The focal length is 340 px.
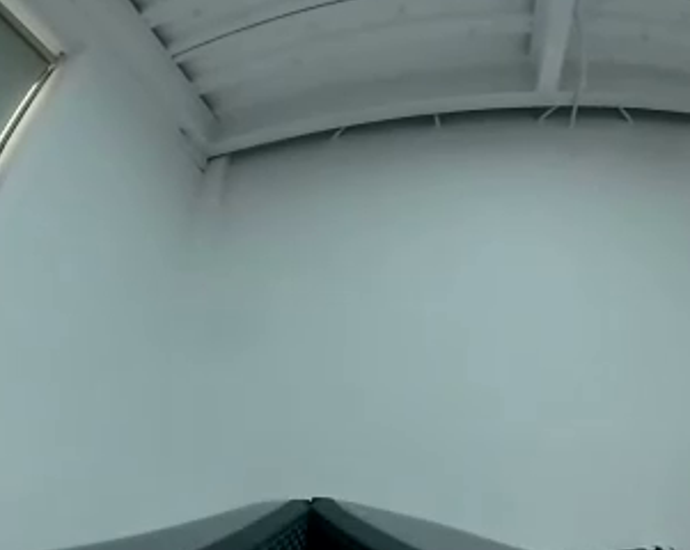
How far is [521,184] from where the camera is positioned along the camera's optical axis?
1.612 m

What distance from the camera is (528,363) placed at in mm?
1261

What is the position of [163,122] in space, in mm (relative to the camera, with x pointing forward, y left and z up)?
(1746, 973, 871)

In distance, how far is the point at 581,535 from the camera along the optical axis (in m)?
0.921

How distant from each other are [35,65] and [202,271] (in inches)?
52.87

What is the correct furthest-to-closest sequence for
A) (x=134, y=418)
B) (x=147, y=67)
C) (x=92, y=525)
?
(x=147, y=67) → (x=134, y=418) → (x=92, y=525)

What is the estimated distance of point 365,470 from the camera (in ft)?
4.016

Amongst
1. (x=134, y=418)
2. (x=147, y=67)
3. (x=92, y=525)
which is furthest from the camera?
(x=147, y=67)

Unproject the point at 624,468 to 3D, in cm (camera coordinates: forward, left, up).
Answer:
(98.6, -106.4, -66.9)

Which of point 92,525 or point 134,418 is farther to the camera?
point 134,418

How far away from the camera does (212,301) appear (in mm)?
1768

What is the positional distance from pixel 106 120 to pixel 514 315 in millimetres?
1971

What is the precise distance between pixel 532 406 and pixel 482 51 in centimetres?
168.6

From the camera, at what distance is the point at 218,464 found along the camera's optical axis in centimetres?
136.8

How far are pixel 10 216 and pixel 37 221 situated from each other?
0.363 feet

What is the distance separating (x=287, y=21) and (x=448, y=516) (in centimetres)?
226.6

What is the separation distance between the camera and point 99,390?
117.4 cm

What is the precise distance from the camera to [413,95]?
1.750m

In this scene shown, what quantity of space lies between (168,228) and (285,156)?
32.20 inches

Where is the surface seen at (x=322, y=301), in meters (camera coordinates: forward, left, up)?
(1.603, 0.105, -0.120)

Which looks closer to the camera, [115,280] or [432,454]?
[432,454]

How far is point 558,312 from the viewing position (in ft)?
4.316

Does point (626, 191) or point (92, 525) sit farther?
point (626, 191)
